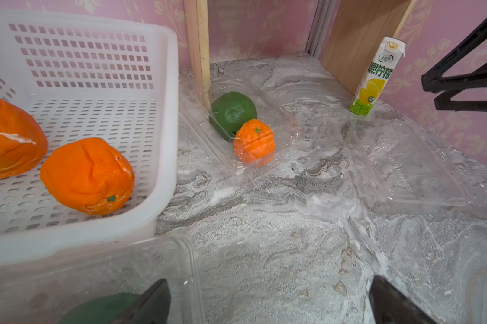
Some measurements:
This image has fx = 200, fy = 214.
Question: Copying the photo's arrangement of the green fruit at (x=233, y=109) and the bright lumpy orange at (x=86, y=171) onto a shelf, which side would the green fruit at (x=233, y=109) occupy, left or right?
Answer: right

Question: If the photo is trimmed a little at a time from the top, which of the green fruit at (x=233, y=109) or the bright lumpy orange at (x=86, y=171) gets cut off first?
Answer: the green fruit

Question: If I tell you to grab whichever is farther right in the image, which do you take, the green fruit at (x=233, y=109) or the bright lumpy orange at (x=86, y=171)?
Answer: the green fruit

